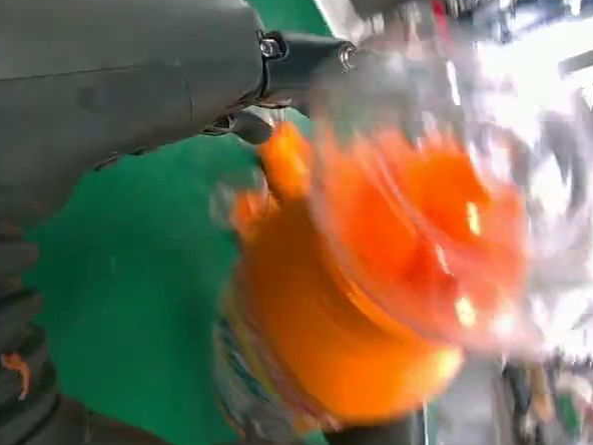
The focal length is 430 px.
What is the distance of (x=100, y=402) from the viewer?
26.6 centimetres

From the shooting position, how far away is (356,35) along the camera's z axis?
3.408 ft

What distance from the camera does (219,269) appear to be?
0.392 meters

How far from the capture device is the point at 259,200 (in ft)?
1.289

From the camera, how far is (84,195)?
29.8cm
